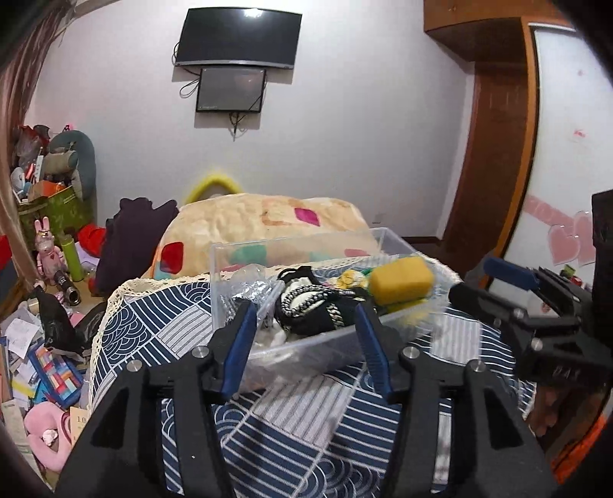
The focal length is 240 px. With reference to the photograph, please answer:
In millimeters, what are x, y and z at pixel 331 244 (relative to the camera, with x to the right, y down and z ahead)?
(34, -5, 332)

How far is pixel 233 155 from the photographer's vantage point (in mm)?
1362

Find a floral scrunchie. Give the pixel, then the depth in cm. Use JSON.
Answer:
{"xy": [351, 279], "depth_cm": 28.8}

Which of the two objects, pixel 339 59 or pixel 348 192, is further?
pixel 348 192

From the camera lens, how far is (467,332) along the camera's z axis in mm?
248

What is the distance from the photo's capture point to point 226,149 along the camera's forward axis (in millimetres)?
1325

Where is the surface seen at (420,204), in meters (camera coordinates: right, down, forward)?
(1.063, -0.410, 2.017)

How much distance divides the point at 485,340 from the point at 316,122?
1525 mm

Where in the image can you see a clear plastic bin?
(307,347)

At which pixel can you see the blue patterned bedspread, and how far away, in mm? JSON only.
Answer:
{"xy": [291, 429], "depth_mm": 160}

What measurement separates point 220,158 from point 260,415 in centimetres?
146.1

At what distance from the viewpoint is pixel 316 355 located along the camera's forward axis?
0.183 meters

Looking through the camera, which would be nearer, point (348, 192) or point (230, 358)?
point (230, 358)

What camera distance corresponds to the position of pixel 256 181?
1.489 m

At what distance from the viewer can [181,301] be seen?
0.285m

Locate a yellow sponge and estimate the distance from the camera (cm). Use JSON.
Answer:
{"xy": [400, 280], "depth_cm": 20.9}

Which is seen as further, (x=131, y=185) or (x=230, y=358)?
(x=131, y=185)

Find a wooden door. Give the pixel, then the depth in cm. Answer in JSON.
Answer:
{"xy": [490, 153], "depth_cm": 149.2}

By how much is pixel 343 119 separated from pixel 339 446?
5.533 feet

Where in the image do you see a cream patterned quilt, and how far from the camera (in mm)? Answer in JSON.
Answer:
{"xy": [264, 222], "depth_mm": 709}

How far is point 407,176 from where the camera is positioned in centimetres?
182.2

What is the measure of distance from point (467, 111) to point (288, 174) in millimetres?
1907

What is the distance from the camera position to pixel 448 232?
6.967ft
